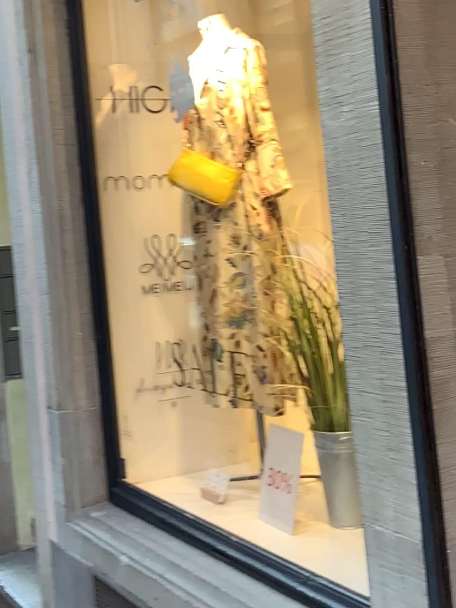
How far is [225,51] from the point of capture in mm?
3336

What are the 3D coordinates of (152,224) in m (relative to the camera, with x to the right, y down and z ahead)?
(-0.29, -0.31, 3.76)

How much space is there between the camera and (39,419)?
3659 mm

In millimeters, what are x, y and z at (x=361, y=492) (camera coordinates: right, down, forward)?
(264, 372, 1985)

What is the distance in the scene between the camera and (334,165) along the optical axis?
6.34ft

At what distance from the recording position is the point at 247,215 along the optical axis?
3304mm

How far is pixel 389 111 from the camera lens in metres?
1.78

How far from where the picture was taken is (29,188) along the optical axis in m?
3.54

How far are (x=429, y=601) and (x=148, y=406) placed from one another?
2.05m

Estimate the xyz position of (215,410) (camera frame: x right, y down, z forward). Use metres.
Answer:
(-0.05, 0.41, 3.85)

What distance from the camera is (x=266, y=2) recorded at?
170 inches

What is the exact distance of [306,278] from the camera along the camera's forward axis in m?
3.10

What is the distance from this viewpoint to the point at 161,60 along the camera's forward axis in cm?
367

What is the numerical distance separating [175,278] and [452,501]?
2104 mm
